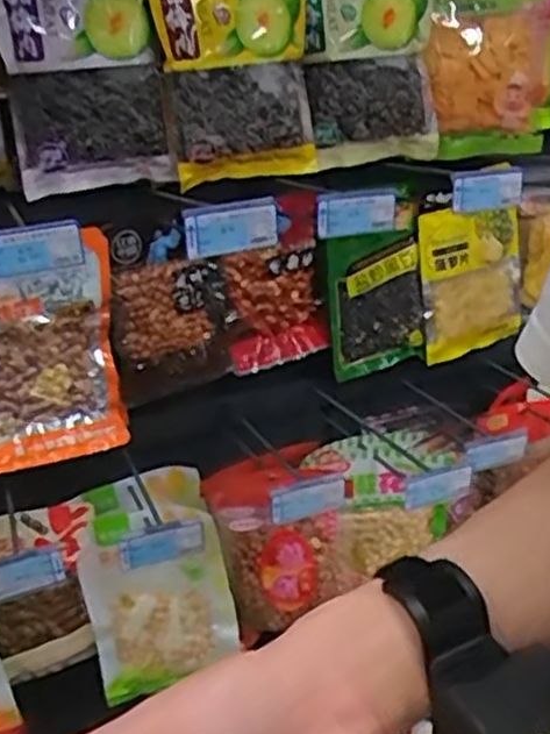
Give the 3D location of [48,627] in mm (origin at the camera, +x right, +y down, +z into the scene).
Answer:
(-266, 306, 1010)

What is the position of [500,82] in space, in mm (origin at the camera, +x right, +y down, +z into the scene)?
(297, -374, 1061)

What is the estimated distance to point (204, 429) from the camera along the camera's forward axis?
117.7cm

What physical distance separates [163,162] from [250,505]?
41.9cm

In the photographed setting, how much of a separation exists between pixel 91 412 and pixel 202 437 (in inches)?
9.78

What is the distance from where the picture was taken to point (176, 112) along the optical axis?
0.928 meters

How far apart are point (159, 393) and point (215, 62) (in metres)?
0.399

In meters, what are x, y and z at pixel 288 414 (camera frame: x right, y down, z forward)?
(0.021, 0.070, 1.238)

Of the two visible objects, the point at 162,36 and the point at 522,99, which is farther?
the point at 522,99

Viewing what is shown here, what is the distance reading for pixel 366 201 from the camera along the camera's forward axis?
2.687ft

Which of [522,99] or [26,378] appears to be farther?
[522,99]

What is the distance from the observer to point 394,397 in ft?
4.282

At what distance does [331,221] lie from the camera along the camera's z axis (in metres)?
0.818

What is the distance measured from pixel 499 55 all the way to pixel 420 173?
18.2 cm

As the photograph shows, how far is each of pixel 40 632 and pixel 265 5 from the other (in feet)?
2.540

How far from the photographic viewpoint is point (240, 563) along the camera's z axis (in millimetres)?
1020

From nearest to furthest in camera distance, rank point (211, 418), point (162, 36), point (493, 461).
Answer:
point (162, 36) < point (493, 461) < point (211, 418)

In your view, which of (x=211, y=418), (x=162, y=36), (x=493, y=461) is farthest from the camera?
(x=211, y=418)

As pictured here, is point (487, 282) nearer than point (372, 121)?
No

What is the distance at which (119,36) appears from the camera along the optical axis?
900mm

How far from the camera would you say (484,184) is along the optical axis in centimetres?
85.9

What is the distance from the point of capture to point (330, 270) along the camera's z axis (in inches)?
43.06

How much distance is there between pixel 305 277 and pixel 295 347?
0.096 meters
